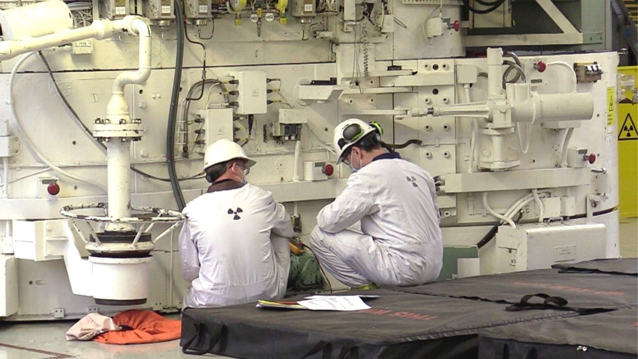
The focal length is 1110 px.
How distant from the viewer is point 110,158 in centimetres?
677

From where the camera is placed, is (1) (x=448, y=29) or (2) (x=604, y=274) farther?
(1) (x=448, y=29)

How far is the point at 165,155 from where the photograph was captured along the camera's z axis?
7.25 metres

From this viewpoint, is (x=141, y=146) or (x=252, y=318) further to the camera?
(x=141, y=146)

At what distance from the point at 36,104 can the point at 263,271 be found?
6.20 feet

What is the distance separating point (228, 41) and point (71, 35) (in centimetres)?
121

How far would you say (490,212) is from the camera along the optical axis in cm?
809

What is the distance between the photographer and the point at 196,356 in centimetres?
581

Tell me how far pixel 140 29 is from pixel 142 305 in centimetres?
180

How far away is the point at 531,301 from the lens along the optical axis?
5445 mm

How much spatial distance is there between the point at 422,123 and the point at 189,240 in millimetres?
2281

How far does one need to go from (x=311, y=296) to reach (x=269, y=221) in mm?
708

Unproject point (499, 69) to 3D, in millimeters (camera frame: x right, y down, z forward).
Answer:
(1272, -776, 7801)

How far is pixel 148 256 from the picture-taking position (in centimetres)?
664

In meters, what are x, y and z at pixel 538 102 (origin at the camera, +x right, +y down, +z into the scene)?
(1.54, -0.54, 7.77)

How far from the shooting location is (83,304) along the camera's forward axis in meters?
7.12

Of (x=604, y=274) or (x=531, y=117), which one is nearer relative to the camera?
(x=604, y=274)

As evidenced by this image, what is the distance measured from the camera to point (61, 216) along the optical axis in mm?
6973

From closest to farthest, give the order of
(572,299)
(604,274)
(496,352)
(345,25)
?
1. (496,352)
2. (572,299)
3. (604,274)
4. (345,25)

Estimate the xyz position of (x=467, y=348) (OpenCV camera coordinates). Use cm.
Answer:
(64, 73, 477)

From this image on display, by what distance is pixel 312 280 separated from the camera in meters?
6.91

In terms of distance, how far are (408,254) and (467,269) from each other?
4.60ft

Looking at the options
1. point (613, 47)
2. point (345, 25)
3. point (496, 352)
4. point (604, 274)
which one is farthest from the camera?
point (613, 47)
